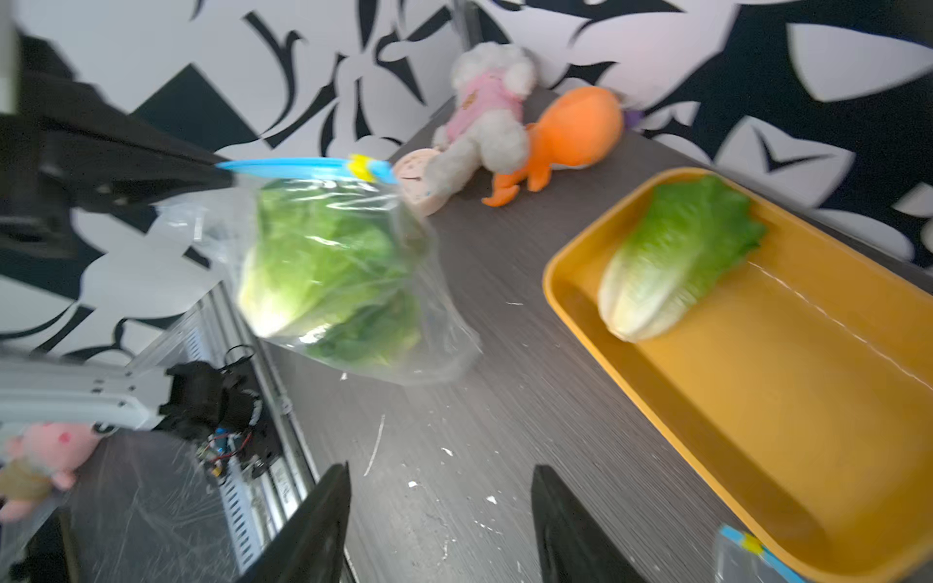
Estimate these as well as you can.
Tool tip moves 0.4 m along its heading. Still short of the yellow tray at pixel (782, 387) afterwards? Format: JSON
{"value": false}
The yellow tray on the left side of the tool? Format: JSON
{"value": false}
